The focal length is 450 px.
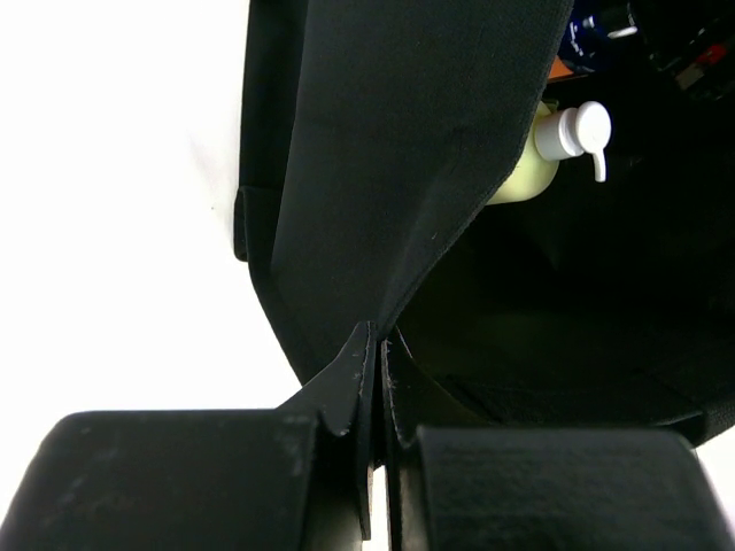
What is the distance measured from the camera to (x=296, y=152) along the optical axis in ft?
0.75

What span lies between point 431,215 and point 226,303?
22.5 cm

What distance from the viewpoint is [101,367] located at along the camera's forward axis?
287 millimetres

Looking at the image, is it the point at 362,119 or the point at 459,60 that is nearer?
the point at 459,60

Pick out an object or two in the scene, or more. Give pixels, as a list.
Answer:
- pump bottle (519, 177)

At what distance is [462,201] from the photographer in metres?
0.13

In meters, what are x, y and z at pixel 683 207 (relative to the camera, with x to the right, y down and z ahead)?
(0.195, -0.043, 0.279)

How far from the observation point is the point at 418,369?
10.4 centimetres

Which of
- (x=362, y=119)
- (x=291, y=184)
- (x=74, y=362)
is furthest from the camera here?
(x=74, y=362)

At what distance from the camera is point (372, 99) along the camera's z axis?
17.4 cm

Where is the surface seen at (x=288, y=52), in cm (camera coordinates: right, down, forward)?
(-5.8, -15.5, 30.7)

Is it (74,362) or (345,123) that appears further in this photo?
(74,362)

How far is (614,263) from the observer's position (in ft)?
1.02

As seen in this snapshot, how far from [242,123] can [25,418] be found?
23.4cm

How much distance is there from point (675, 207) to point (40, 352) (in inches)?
16.03

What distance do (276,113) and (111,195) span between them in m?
0.12

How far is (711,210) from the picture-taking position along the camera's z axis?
26.7 cm

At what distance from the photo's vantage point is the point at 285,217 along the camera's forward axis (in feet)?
0.81
